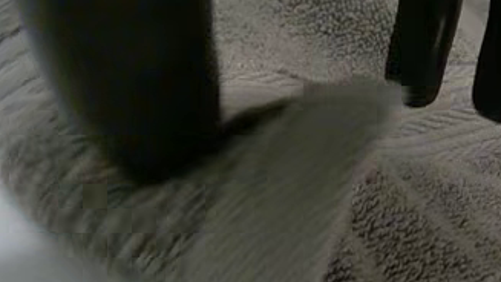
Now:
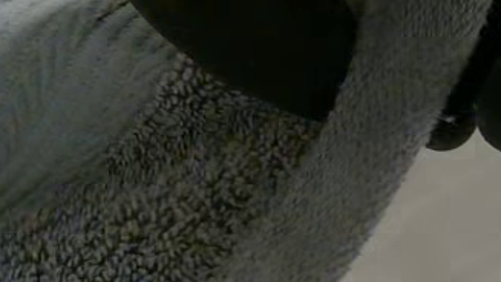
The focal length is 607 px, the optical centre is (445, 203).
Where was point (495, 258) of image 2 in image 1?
out of view
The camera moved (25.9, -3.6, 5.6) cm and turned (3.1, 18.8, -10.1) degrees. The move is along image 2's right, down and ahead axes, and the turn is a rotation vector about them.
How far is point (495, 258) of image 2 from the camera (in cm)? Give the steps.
Same point in image 1: out of view, so can't triangulate
Depth ~ 55.2 cm
